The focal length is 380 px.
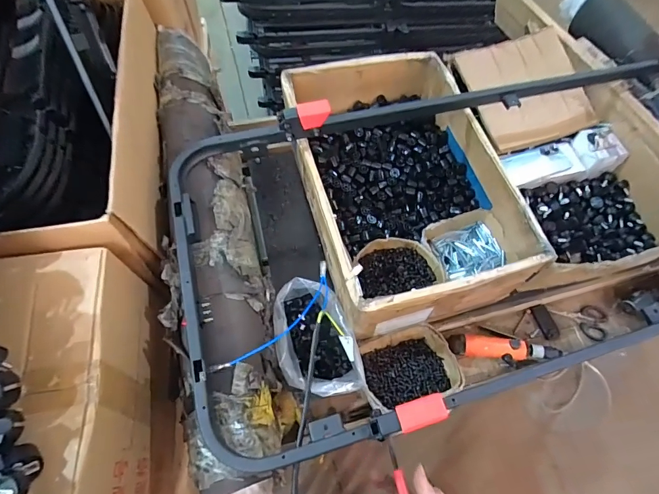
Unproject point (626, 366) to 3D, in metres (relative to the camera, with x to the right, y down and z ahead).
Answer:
(0.969, 0.389, 1.170)

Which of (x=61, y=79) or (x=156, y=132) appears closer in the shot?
(x=61, y=79)

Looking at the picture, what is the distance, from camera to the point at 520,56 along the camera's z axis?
859 mm

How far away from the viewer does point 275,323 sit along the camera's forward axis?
24.92 inches

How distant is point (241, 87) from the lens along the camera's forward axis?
1981 millimetres

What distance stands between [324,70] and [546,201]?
544mm

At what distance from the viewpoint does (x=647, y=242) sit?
733 millimetres

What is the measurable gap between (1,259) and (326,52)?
1252 millimetres

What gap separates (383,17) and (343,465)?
4.920ft

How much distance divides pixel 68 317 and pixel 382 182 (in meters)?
0.589

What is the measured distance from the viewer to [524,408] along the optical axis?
3.827 ft

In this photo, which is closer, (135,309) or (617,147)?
(135,309)

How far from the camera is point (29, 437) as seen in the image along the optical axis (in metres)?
0.425

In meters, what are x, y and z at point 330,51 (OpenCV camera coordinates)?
(0.010, -0.729, 1.435)

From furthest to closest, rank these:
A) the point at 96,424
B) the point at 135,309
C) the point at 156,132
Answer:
the point at 156,132 > the point at 135,309 > the point at 96,424

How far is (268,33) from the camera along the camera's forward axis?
1.335 metres

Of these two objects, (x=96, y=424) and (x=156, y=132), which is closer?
(x=96, y=424)

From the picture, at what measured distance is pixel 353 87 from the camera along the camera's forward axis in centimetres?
83.2

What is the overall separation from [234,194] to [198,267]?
14.3cm

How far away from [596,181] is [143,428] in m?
0.990

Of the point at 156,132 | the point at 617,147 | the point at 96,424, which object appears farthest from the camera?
the point at 617,147

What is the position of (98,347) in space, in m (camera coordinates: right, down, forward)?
(-0.262, 0.116, 0.464)

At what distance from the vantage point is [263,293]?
60.0 cm
